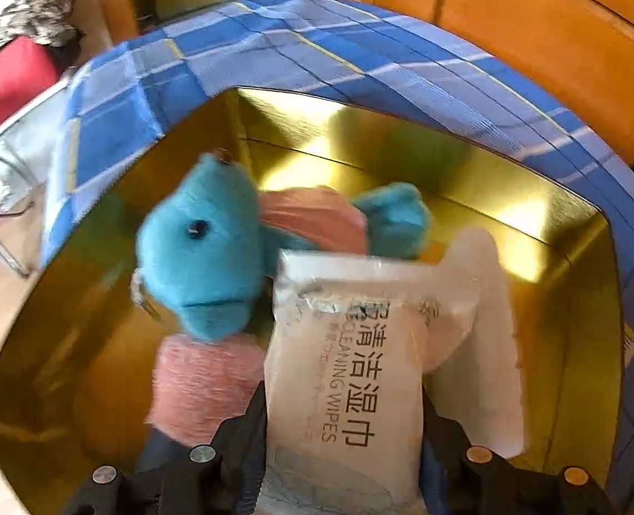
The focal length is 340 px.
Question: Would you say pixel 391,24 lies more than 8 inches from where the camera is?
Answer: yes

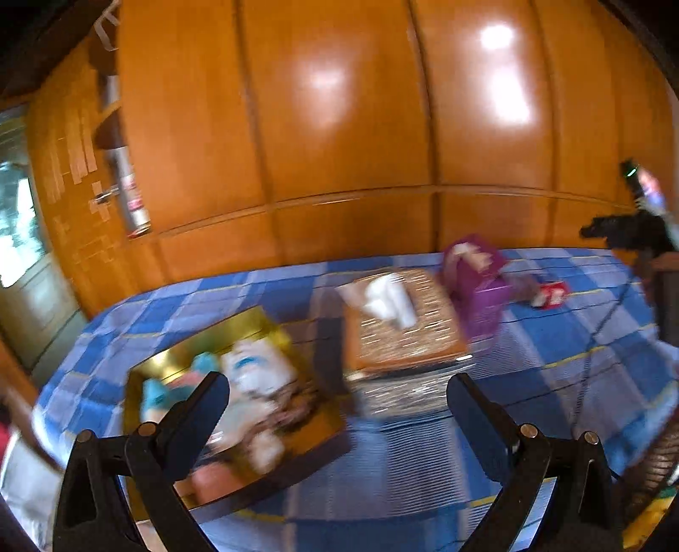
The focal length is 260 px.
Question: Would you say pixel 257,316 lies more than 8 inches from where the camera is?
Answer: yes

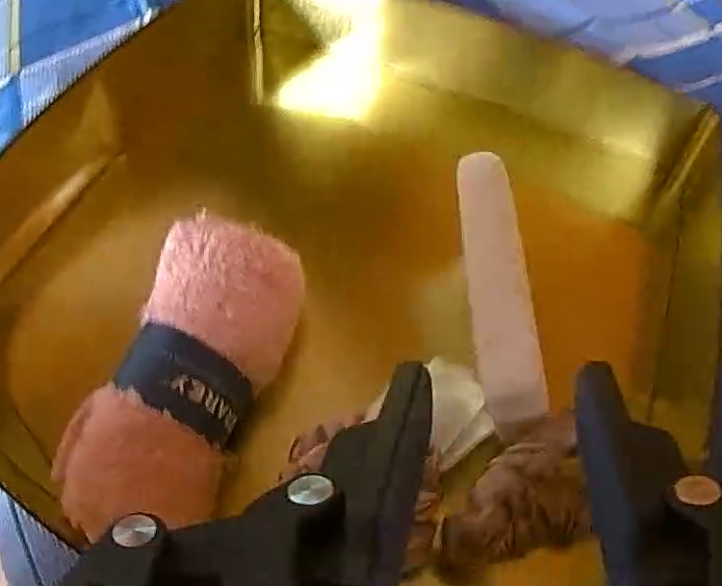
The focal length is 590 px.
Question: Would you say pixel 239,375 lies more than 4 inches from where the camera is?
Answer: yes

